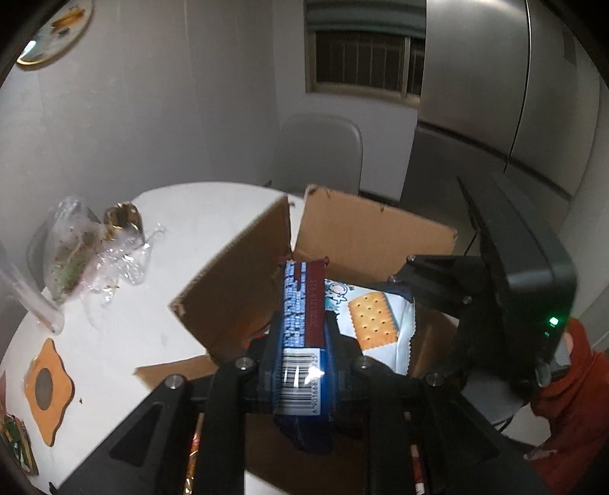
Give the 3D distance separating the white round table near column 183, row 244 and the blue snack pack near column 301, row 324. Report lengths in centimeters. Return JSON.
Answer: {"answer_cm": 40.8}
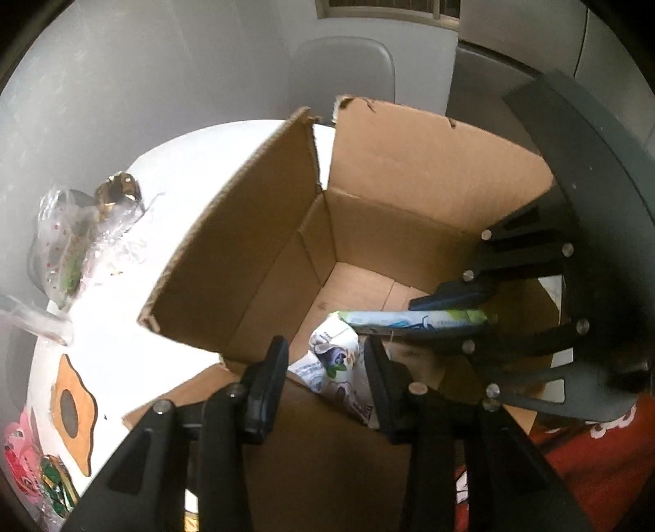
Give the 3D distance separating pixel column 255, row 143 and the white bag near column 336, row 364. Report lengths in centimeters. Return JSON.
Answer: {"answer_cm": 40.5}
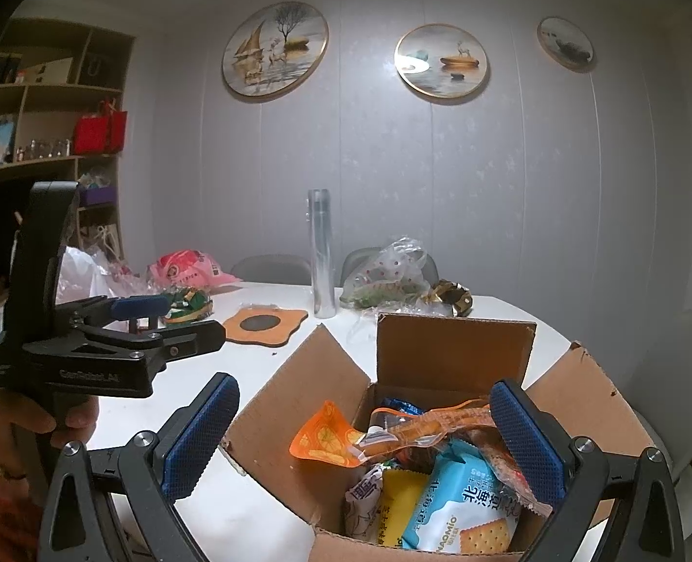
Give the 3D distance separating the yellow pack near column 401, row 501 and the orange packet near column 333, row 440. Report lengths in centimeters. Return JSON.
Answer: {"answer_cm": 6.9}
